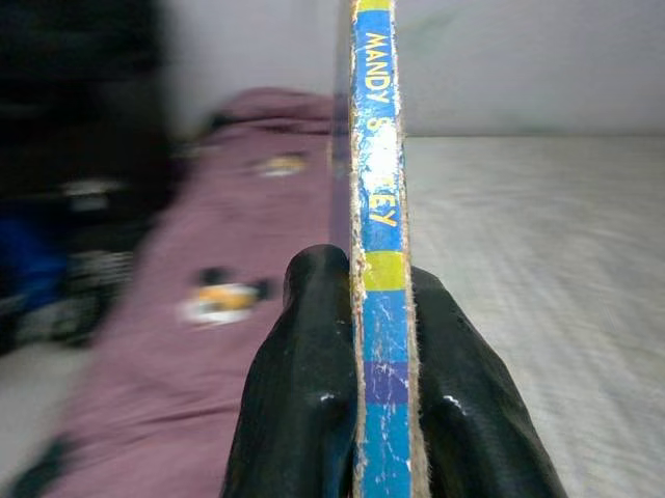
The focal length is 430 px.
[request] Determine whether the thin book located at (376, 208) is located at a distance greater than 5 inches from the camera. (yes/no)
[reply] No.
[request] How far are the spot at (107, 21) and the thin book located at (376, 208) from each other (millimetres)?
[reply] About 951 millimetres, straight-line.
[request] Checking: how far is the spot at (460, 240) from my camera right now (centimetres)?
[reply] Around 73.3 centimetres.
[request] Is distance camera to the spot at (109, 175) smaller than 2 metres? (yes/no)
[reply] Yes.
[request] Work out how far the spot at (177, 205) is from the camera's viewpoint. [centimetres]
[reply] I'd say 79.6 centimetres.
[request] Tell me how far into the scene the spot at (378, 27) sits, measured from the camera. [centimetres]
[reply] Roughly 8.5 centimetres.
